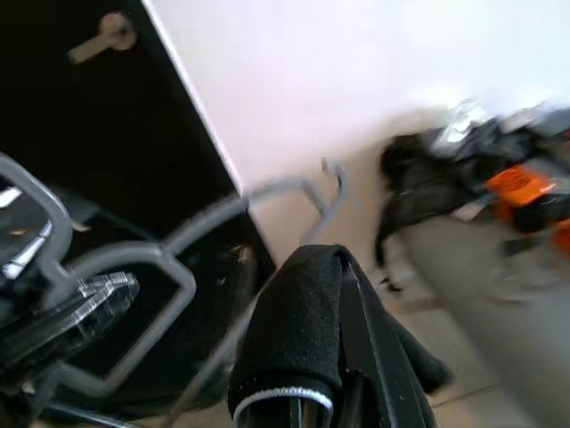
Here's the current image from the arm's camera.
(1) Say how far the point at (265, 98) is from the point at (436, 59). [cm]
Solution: 34.5
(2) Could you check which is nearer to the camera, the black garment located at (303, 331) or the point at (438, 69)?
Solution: black garment located at (303, 331)
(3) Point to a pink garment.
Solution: no pink garment in this image
